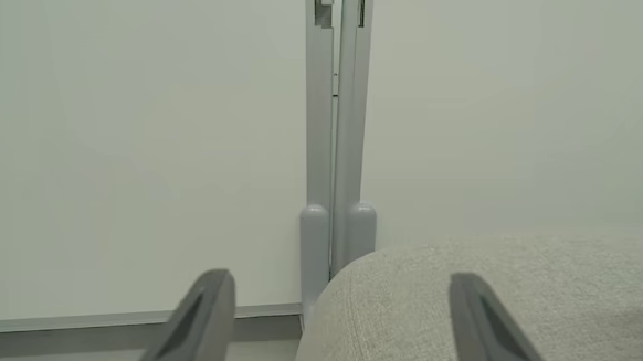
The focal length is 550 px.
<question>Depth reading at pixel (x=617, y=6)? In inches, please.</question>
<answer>about 27.1 in</answer>
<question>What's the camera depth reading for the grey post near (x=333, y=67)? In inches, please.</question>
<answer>about 26.8 in</answer>
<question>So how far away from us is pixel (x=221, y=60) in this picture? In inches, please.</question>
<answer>about 26.0 in</answer>
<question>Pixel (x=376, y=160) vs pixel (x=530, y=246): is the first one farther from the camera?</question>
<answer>yes</answer>
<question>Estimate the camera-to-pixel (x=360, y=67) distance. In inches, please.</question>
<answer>about 26.8 in</answer>
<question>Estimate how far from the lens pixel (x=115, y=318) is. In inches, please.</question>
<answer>about 29.8 in</answer>
